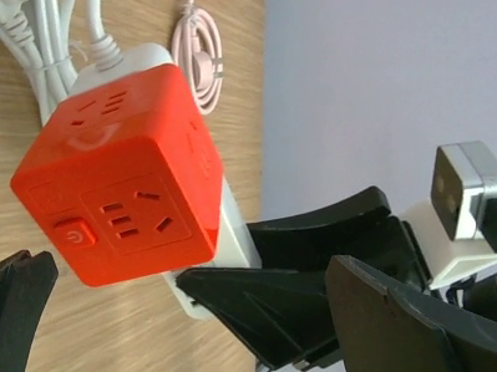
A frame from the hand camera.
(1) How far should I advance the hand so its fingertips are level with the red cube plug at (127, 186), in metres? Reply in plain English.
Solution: The axial distance from the jaws to the red cube plug at (127, 186) is 0.030 meters.
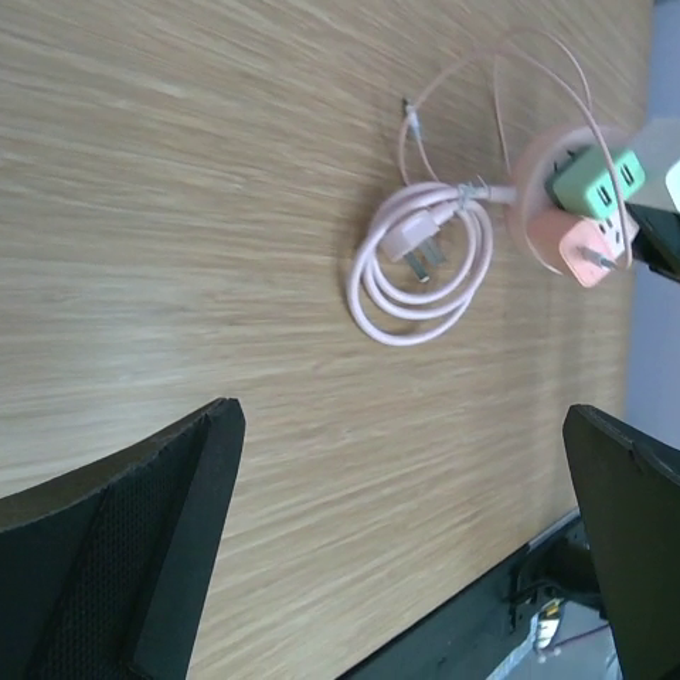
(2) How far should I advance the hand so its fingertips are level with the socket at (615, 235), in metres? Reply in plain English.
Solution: The axial distance from the jaws to the socket at (615, 235) is 0.207 meters.
